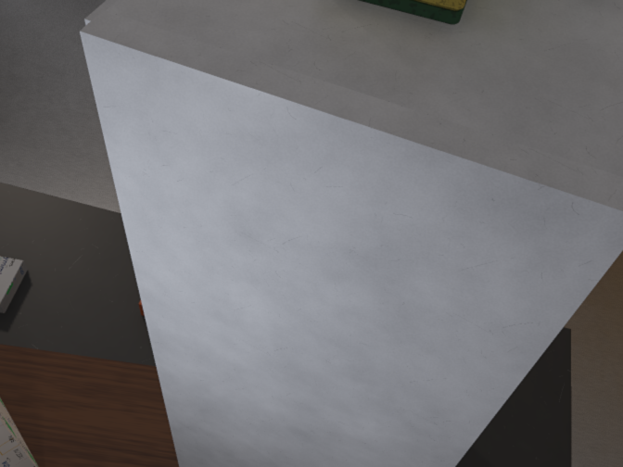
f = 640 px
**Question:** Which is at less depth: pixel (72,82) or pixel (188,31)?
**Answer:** pixel (188,31)

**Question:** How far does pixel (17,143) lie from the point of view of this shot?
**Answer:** 207.5 cm

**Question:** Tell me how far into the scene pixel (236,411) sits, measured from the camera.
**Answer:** 47.7 cm

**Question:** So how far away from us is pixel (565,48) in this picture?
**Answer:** 27.0 cm

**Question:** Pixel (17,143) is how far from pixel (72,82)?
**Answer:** 34.2 cm

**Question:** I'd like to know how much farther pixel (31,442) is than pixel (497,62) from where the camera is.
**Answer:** 60.2 cm

